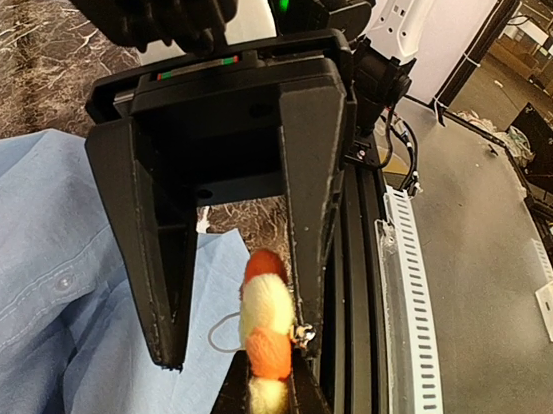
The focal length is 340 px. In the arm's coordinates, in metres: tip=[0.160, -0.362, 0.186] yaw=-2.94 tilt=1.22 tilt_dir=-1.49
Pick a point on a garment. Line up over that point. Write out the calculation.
Garment: at (42, 344)
Spot straight below the gripper: (261, 367)
Offset right in the picture ≈ -0.104 m
Offset up in the picture ≈ 0.023 m
Picture right, in the arm's axes = (cos(yaw), sin(yaw)) = (cos(-2.94), sin(-2.94)) = (-0.980, -0.200)
Picture up, in the arm's axes = (-sin(yaw), cos(yaw)) = (0.200, -0.980)
Move = offset right × picture right + offset up × picture up = -0.104 × (-0.980, -0.200) + 0.023 × (0.200, -0.980) = (0.107, -0.002) m
Target = tip + move = (0.160, -0.362) + (0.107, -0.002) = (0.267, -0.364) m
Length of the move = √(0.107² + (-0.002)²) = 0.107 m
Already lined up (within 0.02 m)? 0.107 ≥ 0.02, so no
